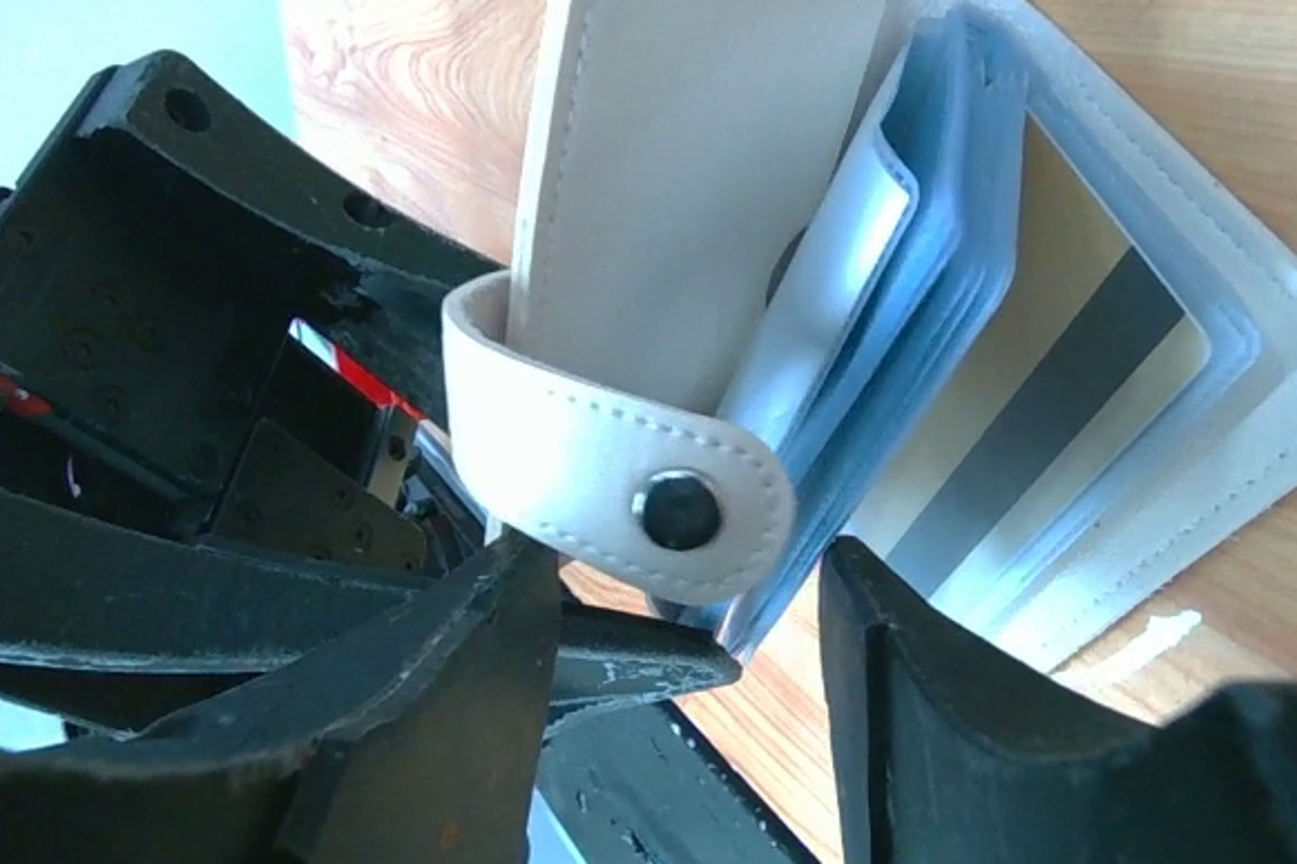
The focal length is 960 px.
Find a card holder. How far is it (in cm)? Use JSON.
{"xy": [731, 48], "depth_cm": 11.6}
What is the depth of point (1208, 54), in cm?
12.3
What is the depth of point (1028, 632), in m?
0.17
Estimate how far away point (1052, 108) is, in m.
0.14
